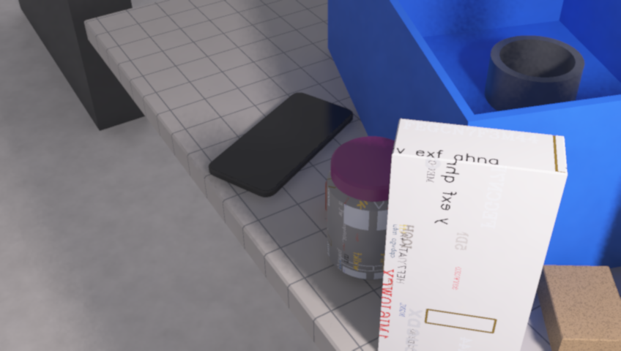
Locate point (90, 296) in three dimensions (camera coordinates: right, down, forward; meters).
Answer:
(-0.450, 0.248, 1.514)

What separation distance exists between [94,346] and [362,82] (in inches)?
36.33

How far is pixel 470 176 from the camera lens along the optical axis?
422 mm

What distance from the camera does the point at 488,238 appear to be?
1.472 ft

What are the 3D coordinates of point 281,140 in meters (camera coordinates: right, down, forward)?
(-0.029, -0.035, 0.730)

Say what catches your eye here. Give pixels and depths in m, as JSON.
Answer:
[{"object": "jar", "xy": [359, 205], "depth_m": 0.545}, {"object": "phone", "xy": [280, 144], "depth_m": 0.724}]

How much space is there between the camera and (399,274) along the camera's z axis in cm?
48.5

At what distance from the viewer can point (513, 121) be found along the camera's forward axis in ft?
1.576

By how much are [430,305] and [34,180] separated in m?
1.510

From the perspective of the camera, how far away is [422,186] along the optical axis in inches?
17.08

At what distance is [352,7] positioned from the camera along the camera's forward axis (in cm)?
73.3

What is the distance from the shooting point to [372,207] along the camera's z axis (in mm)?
543

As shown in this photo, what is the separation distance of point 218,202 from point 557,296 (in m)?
0.310

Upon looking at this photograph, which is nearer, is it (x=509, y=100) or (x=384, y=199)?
(x=384, y=199)

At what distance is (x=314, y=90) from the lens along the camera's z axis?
31.99 inches

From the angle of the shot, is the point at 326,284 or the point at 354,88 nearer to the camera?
the point at 326,284

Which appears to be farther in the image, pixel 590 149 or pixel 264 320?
pixel 264 320

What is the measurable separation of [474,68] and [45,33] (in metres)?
1.688
